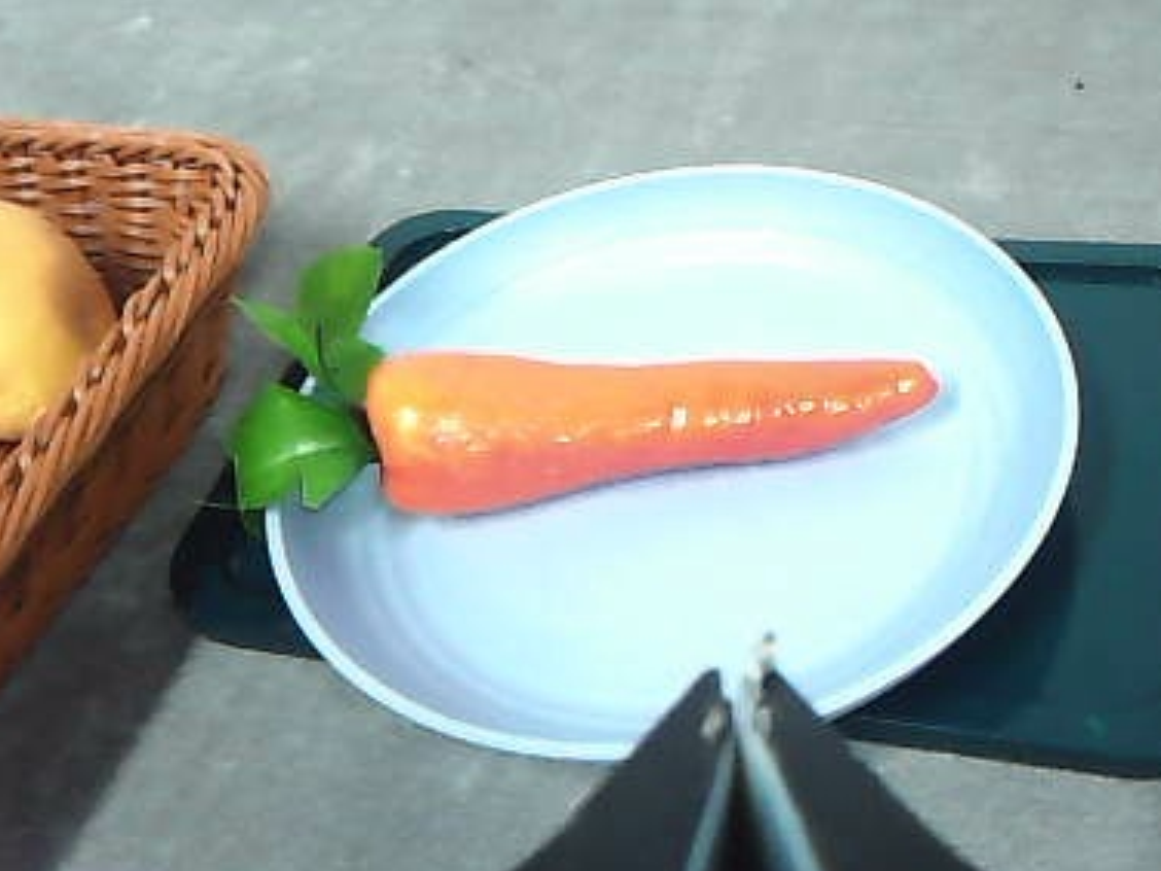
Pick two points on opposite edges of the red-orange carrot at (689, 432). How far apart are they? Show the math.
Real size ≈ 12.1 cm
Edges: (372, 432), (872, 432)
Size in pixels = 872 − 372 = 500 px
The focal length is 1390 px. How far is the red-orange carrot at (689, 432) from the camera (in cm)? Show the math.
Depth = focal length × real size ÷ size in pixels = 1390 × 12.1 ÷ 500 = 33.6 cm
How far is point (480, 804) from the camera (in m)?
0.314
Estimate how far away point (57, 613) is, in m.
0.366
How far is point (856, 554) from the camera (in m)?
0.332
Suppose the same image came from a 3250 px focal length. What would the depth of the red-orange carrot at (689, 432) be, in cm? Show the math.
Depth = focal length × real size ÷ size in pixels = 3250 × 12.1 ÷ 500 = 78.7 cm
